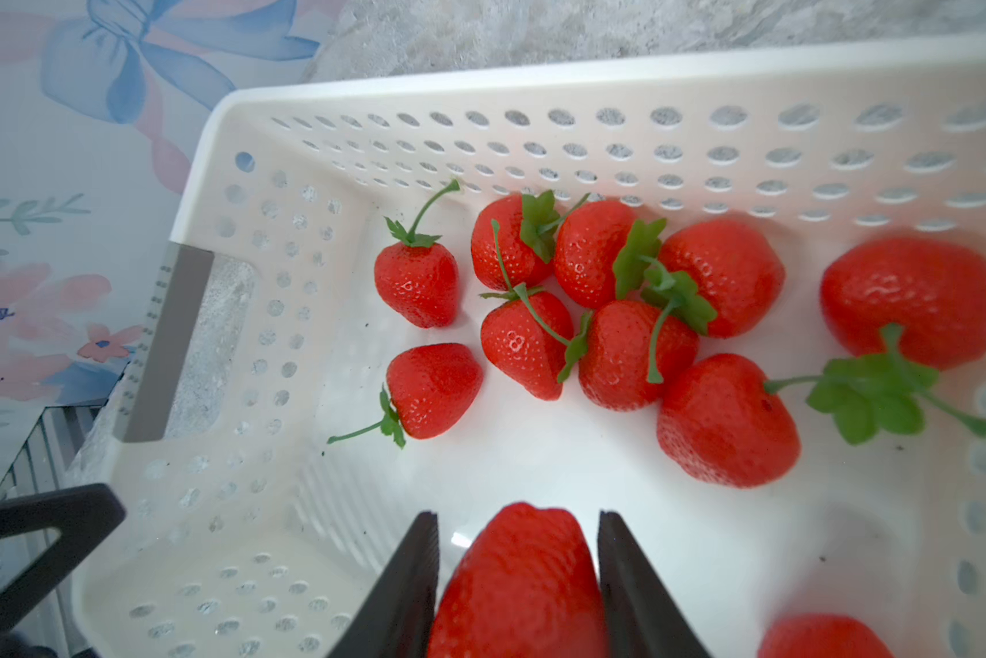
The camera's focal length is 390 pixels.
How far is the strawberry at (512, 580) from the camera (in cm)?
7.2
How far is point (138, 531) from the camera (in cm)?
16.6
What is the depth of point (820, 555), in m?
0.132
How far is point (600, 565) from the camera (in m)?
0.078
